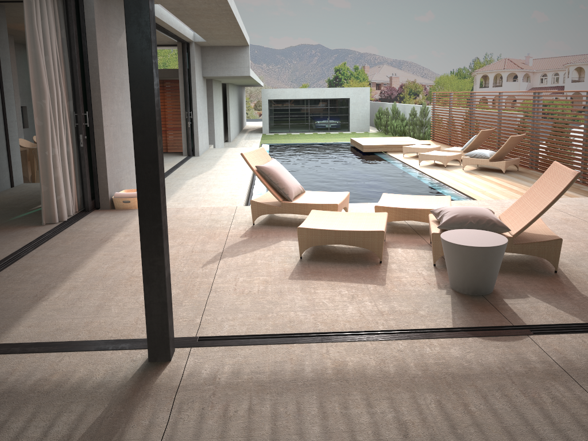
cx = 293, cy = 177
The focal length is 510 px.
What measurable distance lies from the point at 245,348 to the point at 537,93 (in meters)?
10.3

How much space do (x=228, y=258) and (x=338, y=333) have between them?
1.79m

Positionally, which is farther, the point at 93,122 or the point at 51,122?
the point at 93,122

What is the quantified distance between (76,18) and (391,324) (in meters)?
5.37

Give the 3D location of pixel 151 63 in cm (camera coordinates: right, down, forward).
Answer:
(-72, -58, 255)

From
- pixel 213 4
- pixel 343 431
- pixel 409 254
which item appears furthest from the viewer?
pixel 213 4

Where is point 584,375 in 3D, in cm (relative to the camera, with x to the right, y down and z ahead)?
(149, 101, 261)

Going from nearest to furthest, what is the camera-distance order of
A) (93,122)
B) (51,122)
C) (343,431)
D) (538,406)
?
(343,431), (538,406), (51,122), (93,122)

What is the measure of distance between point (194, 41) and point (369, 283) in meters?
11.9

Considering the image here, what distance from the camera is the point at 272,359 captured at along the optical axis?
2.81 metres

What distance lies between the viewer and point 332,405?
239 centimetres

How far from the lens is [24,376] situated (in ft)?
8.80

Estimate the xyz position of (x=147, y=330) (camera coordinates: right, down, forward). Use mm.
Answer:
(-804, 836, 2780)

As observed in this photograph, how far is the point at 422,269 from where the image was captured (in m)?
4.26

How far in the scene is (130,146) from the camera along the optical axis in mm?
7750

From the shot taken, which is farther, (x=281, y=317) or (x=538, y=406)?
(x=281, y=317)

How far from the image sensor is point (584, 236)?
5.13 metres

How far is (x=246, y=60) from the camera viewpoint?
15.9 meters

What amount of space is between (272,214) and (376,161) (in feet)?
24.5

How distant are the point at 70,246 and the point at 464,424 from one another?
414 centimetres

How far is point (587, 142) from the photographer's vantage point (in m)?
9.39

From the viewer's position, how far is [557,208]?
6.33m

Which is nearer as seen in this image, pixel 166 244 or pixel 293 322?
pixel 166 244
